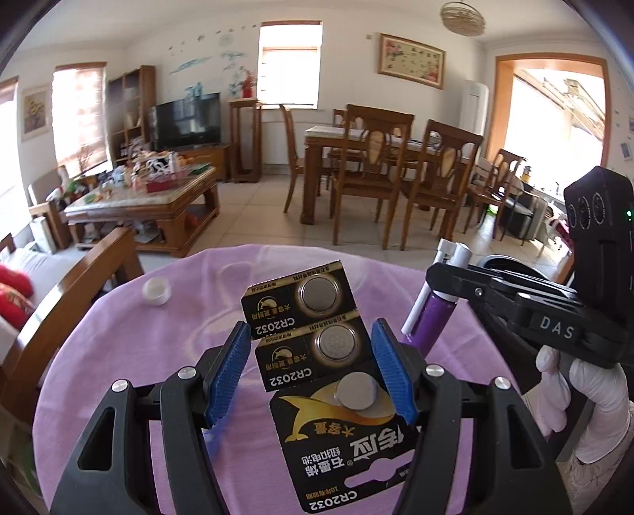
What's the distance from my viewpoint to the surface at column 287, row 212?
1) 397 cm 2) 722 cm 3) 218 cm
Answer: 3
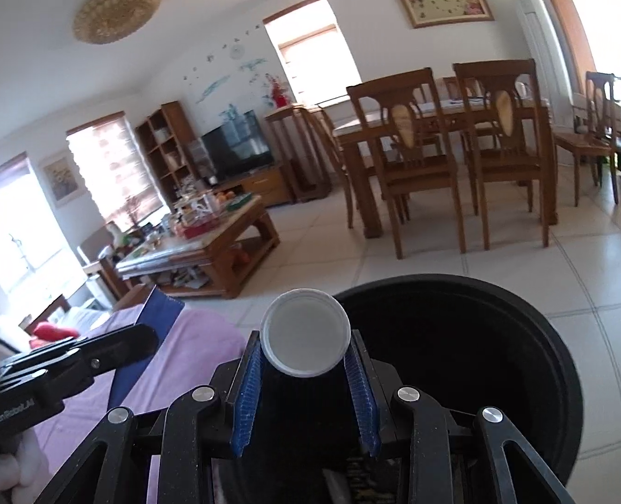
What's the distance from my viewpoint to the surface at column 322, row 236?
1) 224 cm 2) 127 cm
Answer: 1
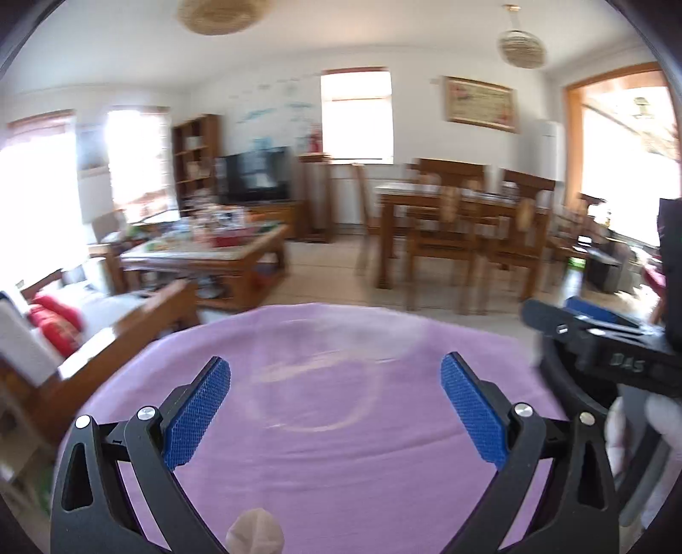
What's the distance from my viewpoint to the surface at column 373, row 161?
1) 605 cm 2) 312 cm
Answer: 2
